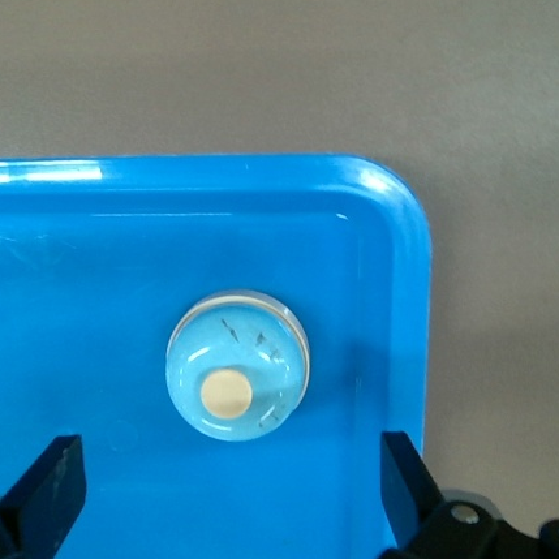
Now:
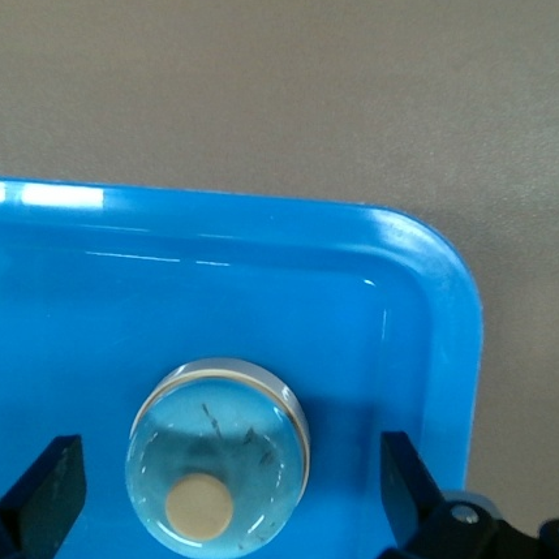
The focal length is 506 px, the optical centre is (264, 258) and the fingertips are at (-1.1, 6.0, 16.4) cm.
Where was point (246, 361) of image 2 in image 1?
[253, 290]
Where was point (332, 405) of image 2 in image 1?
[324, 324]
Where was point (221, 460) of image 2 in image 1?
[240, 358]
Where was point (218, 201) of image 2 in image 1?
[215, 161]
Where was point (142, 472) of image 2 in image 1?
[180, 374]
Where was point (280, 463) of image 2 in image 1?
[286, 357]
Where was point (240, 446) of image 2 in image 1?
[253, 347]
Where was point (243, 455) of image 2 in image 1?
[256, 353]
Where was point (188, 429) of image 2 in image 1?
[212, 340]
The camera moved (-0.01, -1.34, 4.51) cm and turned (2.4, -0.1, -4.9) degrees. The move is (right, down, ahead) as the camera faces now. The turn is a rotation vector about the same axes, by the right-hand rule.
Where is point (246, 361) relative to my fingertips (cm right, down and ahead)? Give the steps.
Match in image 1: (253, 290)
Lens distortion: small
With the camera's turn undone = (253, 290) rotated by (-2.4, 0.1, 4.9) degrees = (250, 310)
Parallax in y = 310 - 361 = -51 px
Pixels from centre = 310 - 258 = 52 px
Depth = (focal length * move down - pixels from centre * move ahead) / parallax = (506 * (-1.34) - 52 * 4.51) / (-51) = (-678.04 - 234.52) / (-51) = -912.56 / (-51) = 17.9 cm
Right of the camera = (x - centre x) * depth / focal length = (246 - 264) * 17.9 / 506 = -0.6 cm
Down from the camera = (y - centre y) * depth / focal length = (361 - 258) * 17.9 / 506 = 3.6 cm
From the fingertips = (right, down, depth) - fingertips = (-0.6, 3.6, 17.9) - (-1.1, 6.0, 16.4) = (0.5, -2.4, 1.5) cm
Between the fingers? no
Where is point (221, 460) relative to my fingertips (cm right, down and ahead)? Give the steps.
Match in image 1: (240, 358)
Lens distortion: small
With the camera's turn undone = (240, 358) rotated by (-2.4, 0.1, 4.9) degrees = (231, 378)
Parallax in y = 378 - 460 = -82 px
Pixels from centre = 378 - 258 = 120 px
Depth = (focal length * move down - pixels from centre * move ahead) / parallax = (506 * (-1.34) - 120 * 4.51) / (-82) = (-678.04 - 541.2) / (-82) = -1219.24 / (-82) = 14.9 cm
Right of the camera = (x - centre x) * depth / focal length = (221 - 264) * 14.9 / 506 = -1.3 cm
Down from the camera = (y - centre y) * depth / focal length = (460 - 258) * 14.9 / 506 = 5.9 cm
From the fingertips = (right, down, depth) - fingertips = (-1.3, 5.9, 14.9) - (-1.1, 6.0, 16.4) = (-0.2, -0.1, -1.5) cm
Between the fingers? yes
